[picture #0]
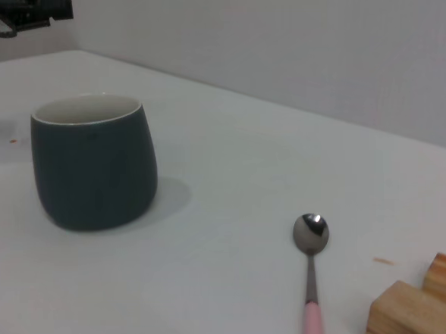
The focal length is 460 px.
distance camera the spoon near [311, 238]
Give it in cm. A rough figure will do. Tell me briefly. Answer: Around 32 cm.
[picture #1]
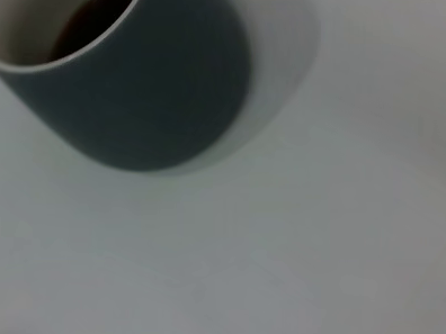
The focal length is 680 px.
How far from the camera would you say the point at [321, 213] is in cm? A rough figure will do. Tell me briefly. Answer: Looks like 26 cm.
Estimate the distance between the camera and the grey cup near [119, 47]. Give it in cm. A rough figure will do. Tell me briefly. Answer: Roughly 23 cm.
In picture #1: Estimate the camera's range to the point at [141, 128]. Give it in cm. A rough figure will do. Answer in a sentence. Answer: The point at [141, 128] sits about 26 cm away.
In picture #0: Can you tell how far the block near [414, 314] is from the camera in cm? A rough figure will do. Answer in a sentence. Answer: It's about 23 cm away.
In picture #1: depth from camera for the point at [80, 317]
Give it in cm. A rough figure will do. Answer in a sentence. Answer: The depth is 28 cm.
